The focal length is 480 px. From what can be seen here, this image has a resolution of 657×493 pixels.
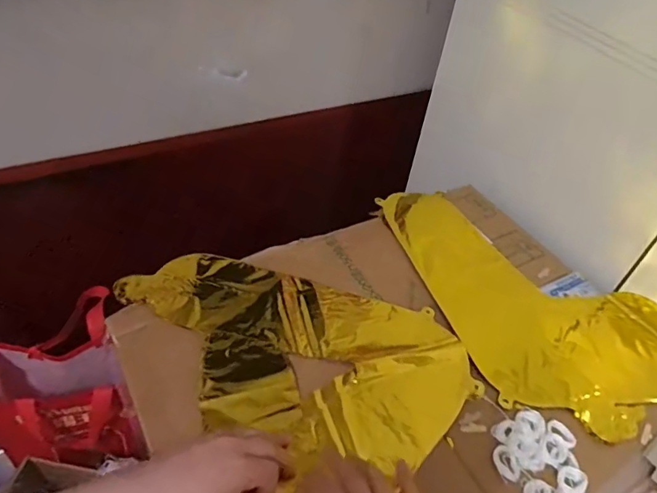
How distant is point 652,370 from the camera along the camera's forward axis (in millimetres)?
591

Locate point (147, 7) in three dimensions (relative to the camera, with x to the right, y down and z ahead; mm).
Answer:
(-286, -382, 740)

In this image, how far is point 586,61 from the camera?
0.618 meters

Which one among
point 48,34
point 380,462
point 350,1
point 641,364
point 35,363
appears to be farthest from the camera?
point 35,363

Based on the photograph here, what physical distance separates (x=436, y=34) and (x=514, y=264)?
518mm

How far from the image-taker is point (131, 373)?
0.551 m

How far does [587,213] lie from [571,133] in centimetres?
11.4

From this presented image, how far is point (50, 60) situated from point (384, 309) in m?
0.641

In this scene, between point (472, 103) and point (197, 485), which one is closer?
point (197, 485)

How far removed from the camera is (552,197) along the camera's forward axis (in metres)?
0.704

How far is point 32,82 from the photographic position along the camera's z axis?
0.734 metres

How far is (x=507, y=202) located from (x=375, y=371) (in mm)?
387

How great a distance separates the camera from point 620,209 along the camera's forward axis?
622 millimetres

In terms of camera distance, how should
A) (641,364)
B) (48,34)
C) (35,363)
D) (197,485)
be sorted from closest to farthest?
(197,485) → (641,364) → (48,34) → (35,363)

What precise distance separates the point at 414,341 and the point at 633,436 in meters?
0.241

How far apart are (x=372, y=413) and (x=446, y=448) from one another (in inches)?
3.15

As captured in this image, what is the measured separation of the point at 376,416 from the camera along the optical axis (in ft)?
1.681

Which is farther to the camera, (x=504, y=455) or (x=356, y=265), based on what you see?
(x=356, y=265)

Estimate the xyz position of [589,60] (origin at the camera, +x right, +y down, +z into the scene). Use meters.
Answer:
(0.347, -0.248, 0.615)

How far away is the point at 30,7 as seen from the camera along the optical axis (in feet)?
2.186

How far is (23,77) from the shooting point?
0.718 m

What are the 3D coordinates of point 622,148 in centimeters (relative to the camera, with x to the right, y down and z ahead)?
(37.3, -12.6, 59.6)

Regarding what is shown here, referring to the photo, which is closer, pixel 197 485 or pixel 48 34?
pixel 197 485
